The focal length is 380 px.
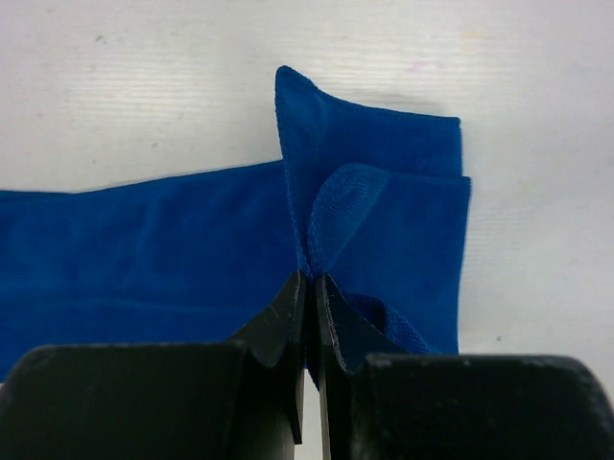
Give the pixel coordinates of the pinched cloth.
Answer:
(369,206)

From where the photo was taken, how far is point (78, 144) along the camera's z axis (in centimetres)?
24.9

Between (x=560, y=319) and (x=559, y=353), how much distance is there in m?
0.03

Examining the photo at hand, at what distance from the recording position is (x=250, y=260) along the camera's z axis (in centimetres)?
27.0

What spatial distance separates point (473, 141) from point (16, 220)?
0.32 meters

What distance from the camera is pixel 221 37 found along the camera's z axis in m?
0.23

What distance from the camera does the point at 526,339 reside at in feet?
0.94

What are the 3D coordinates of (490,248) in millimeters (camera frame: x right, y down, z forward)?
(124, 9, 265)

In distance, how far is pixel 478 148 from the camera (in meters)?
0.24

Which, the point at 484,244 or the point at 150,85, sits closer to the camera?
the point at 150,85

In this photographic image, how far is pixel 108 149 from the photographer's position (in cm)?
25.0

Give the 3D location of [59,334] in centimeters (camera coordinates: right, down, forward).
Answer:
(-19.5, 7.6, 28.5)

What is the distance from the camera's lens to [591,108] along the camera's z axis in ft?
0.77

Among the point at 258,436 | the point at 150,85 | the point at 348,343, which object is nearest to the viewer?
the point at 258,436

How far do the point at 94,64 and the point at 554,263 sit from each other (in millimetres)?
337

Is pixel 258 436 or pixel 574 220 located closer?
pixel 258 436

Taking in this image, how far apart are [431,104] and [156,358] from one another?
0.790 feet

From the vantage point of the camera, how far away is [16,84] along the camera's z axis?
239 mm
